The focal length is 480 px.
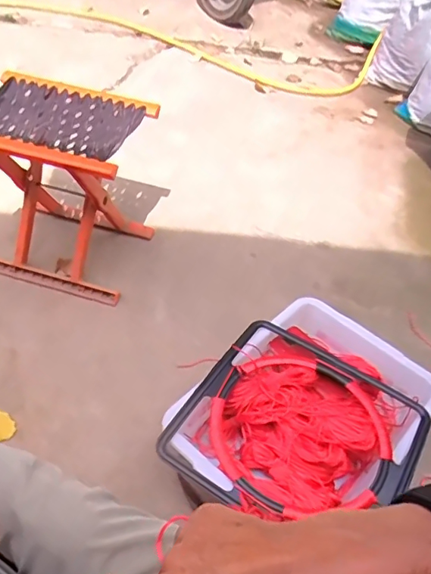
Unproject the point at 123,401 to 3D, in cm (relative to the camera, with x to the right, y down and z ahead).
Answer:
(-16.6, 20.9, 84.9)

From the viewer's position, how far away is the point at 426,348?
106.7 cm

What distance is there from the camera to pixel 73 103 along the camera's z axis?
93.2 centimetres

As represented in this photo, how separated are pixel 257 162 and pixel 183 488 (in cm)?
109.6

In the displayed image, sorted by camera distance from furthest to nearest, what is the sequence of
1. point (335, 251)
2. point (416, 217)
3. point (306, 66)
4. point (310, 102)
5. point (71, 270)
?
point (306, 66), point (310, 102), point (416, 217), point (335, 251), point (71, 270)

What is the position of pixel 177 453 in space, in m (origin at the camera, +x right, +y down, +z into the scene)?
(-0.056, 0.245, 0.690)

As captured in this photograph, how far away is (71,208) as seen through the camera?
1208 millimetres

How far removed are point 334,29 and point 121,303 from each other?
6.954ft

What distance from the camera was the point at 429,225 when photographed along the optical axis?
1378mm

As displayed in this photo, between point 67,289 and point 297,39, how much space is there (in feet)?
6.391

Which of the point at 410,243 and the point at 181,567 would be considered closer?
the point at 181,567

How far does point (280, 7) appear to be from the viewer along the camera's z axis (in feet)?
8.490

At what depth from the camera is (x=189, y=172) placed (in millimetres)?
1510

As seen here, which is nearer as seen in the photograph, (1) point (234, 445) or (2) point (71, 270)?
(1) point (234, 445)

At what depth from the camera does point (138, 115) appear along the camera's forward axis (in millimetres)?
931

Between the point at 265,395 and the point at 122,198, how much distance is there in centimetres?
72.8

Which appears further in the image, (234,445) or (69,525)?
(234,445)

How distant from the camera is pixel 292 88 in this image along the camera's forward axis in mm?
2021

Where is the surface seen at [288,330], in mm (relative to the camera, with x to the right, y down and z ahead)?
(137, 84, 928)

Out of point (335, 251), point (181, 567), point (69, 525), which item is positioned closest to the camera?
point (181, 567)

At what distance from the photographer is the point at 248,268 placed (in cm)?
114.8

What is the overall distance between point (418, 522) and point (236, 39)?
7.895 ft

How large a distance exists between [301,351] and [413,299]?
428mm
